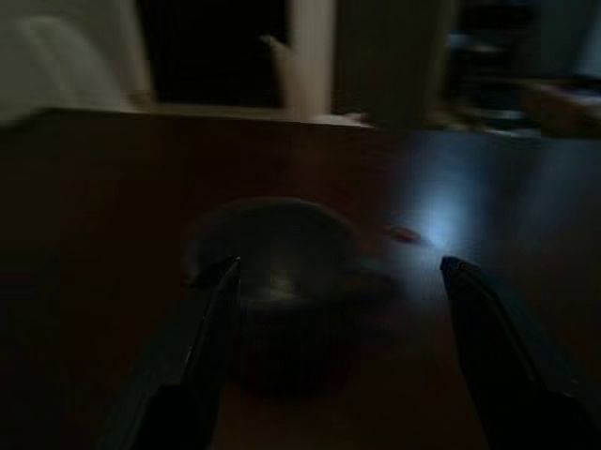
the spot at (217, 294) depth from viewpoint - 9 cm
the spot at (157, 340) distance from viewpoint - 7 cm
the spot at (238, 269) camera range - 10 cm
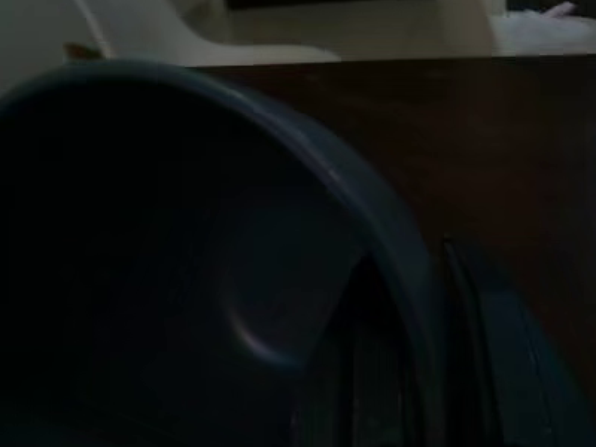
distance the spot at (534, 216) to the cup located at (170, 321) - 23 cm
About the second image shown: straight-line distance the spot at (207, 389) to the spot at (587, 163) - 28 cm
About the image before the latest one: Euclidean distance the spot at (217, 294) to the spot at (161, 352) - 2 cm
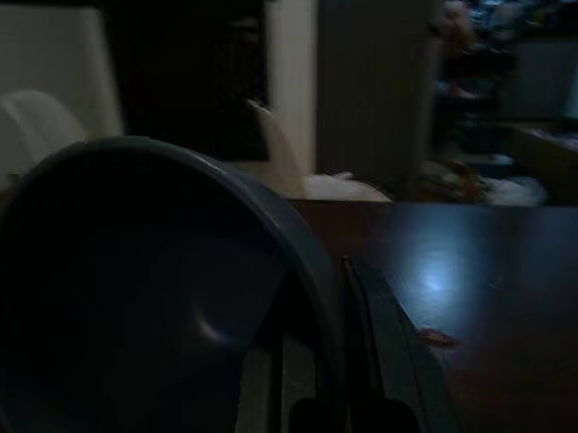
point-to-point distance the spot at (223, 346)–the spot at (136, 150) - 8 cm
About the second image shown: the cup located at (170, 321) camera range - 14 cm
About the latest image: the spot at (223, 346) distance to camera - 14 cm
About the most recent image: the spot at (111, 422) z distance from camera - 11 cm
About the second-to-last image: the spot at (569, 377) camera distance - 7 cm
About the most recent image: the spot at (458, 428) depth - 6 cm
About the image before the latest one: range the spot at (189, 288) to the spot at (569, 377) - 9 cm
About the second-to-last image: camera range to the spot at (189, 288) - 14 cm
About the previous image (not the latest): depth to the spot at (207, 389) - 14 cm
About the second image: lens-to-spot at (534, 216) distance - 31 cm
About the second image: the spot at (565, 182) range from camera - 32 cm
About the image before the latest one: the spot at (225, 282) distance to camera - 14 cm
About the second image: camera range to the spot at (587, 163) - 33 cm
